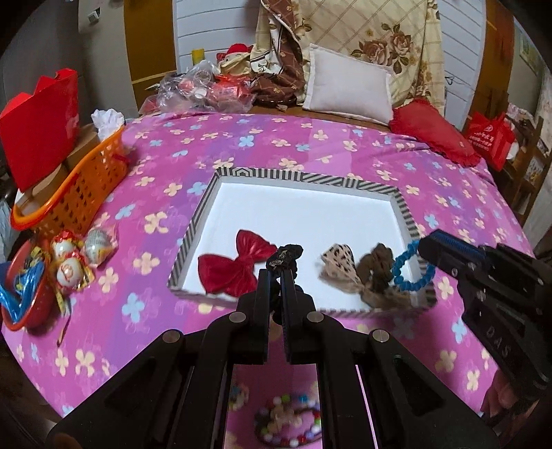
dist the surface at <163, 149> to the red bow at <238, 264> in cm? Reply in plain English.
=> I'd say 40.7 cm.
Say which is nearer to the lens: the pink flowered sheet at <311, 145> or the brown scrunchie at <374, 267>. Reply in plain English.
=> The closer one is the brown scrunchie.
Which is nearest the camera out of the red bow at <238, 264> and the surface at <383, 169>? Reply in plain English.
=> Pretty sure it's the red bow at <238, 264>.
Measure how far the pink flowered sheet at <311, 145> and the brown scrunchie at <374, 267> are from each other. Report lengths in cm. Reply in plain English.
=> approx 35.5 cm
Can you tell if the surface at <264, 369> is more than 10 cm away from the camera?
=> yes
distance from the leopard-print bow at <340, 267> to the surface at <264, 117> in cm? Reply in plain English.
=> That's roughly 54.6 cm.
